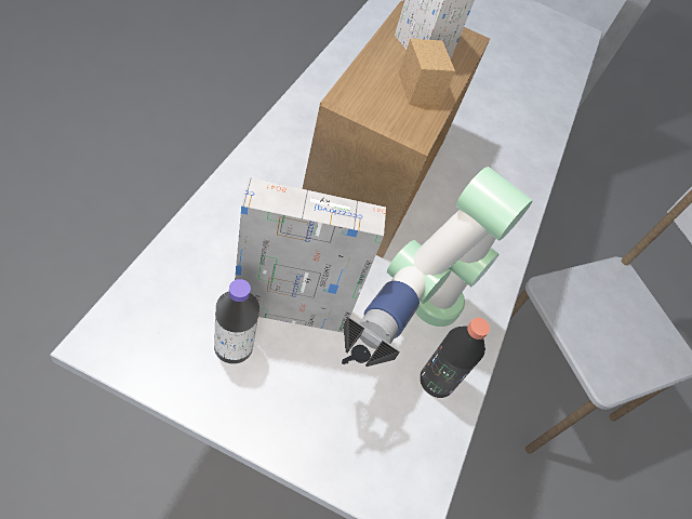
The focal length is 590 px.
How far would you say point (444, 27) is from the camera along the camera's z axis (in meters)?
1.010

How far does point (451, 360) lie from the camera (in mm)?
912

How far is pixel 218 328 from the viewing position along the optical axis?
89.8 cm

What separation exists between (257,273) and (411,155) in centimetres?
30.6

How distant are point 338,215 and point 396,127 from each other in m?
0.224

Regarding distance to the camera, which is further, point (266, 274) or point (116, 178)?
point (116, 178)

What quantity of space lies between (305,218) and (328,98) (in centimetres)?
25.9

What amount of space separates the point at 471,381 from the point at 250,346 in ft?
1.290

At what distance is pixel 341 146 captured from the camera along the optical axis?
993 mm

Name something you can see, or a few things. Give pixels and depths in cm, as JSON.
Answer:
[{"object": "bottle", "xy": [454, 358], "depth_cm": 90.3}, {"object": "box", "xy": [426, 71], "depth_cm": 94.5}]

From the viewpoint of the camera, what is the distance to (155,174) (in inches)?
92.30

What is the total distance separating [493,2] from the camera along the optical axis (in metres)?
1.807

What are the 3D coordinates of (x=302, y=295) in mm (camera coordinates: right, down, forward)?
(-71, 59, 962)

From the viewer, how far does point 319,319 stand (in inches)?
40.07

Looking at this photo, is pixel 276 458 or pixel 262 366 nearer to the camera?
pixel 276 458

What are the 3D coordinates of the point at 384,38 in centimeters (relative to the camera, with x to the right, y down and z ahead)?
(7.1, -40.7, 109.0)

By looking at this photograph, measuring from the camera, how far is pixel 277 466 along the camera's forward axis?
0.895m

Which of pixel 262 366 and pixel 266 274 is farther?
pixel 262 366
